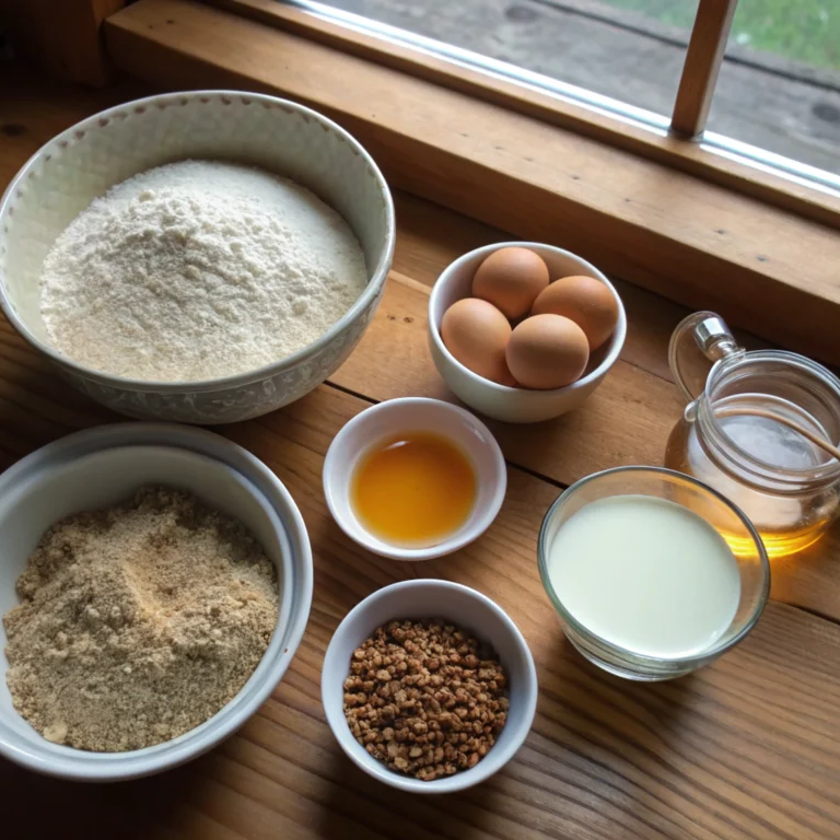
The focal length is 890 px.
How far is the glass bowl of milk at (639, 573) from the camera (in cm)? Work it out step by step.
Edges: (539, 573), (771, 573)
Real span ≈ 17.6 cm
Span in the image = 771 - 539 = 232 px
Distance from the camera = focal length · real span / span in the image = 890 · 17.6 / 232 = 67.5 cm
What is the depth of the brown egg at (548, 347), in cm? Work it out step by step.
Edges: (505, 353), (590, 353)
Real span ≈ 7.0 cm
Span in the image = 590 - 505 = 85 px
Distance from the camera = focal length · real span / span in the image = 890 · 7.0 / 85 = 73.3 cm
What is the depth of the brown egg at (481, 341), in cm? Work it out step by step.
Edges: (479, 299), (479, 376)
Real span ≈ 6.7 cm
Span in the image = 376 - 299 = 77 px
Distance from the camera = focal length · real span / span in the image = 890 · 6.7 / 77 = 77.4 cm
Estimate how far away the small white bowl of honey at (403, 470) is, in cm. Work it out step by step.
Edges: (322, 479), (507, 479)
Real span ≈ 16.0 cm
Span in the image = 507 - 322 = 185 px
Distance from the camera = focal length · real span / span in the image = 890 · 16.0 / 185 = 77.0 cm
